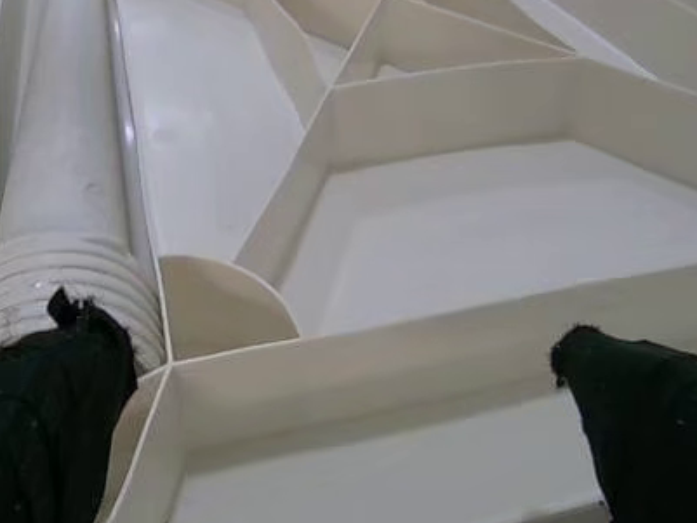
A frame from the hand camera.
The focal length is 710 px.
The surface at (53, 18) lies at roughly 11.9 in from the camera.
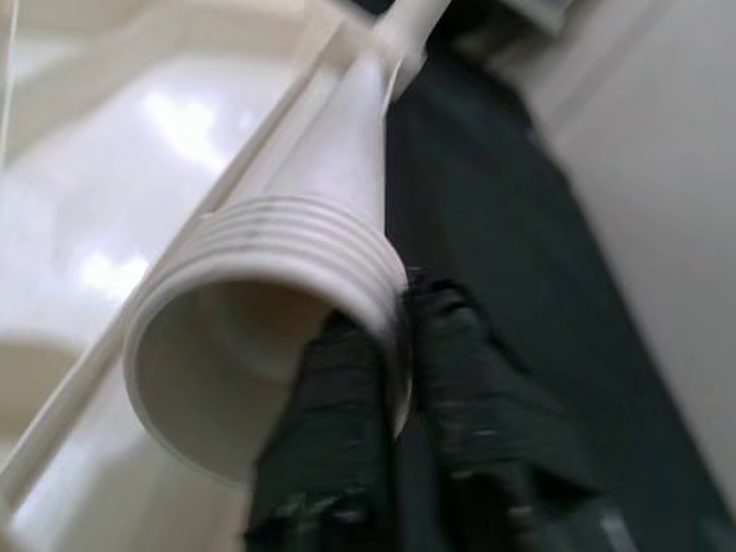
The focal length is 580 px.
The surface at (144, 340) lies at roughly 3.4 in from the camera.
